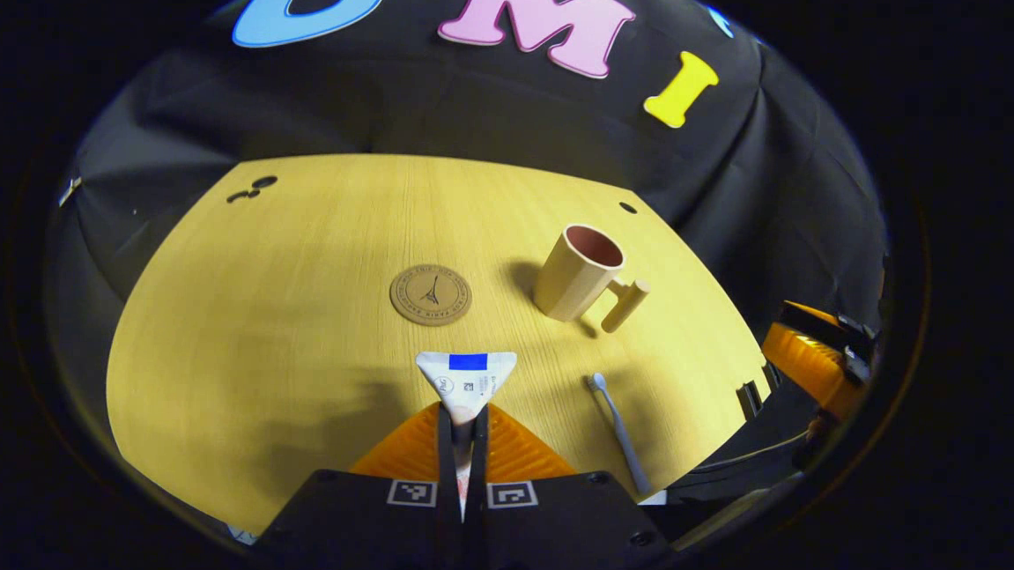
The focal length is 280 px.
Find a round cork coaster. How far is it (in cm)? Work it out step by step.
Position in the image: (431, 295)
Endpoints: (390, 295), (471, 295)
Size in pixels = 471 − 390 = 81 px
True size ≈ 9.2 cm
Distance = focal length × true size ÷ size in pixels = 280 × 9.2 ÷ 81 = 31.8 cm
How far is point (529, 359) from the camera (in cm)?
28.2
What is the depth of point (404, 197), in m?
0.45
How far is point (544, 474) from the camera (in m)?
0.07
